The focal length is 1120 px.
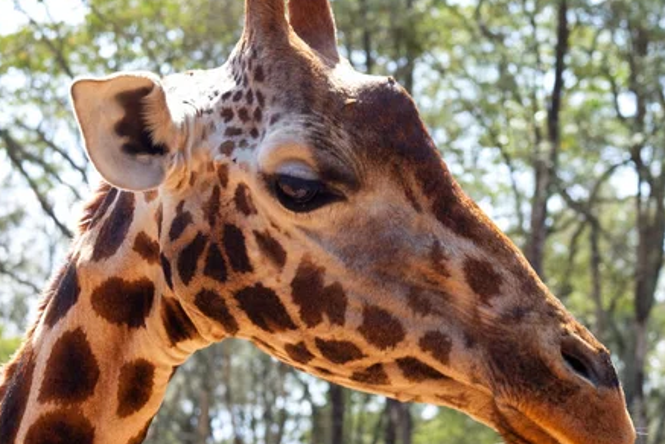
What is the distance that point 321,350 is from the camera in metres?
3.02

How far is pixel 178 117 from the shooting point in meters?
3.15

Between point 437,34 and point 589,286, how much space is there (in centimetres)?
1104

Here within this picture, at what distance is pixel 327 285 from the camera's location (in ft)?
9.74

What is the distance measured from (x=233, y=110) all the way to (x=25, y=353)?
38.4 inches

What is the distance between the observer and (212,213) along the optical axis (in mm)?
3103

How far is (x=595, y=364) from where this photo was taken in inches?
105

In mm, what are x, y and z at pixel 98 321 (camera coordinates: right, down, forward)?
(-667, 284, 3190)

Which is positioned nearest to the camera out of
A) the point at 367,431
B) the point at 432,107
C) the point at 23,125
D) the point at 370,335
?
the point at 370,335

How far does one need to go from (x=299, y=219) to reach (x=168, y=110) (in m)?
0.49

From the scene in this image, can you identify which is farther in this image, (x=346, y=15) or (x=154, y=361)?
(x=346, y=15)

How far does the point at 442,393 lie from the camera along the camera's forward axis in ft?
9.58

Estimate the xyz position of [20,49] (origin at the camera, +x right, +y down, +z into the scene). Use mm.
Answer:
(-5605, -3104, 20156)

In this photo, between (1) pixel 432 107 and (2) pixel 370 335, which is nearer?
(2) pixel 370 335

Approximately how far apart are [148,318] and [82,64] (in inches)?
743

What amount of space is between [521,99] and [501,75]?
2.16ft

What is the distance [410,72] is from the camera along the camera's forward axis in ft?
78.4

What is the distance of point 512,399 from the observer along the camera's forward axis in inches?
105

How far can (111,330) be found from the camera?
3184 mm

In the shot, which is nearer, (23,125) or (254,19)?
(254,19)

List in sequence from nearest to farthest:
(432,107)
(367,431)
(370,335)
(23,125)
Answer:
(370,335) → (23,125) → (432,107) → (367,431)

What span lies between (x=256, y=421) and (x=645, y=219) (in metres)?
16.2

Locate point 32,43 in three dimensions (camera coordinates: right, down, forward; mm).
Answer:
(-5470, -3263, 20467)
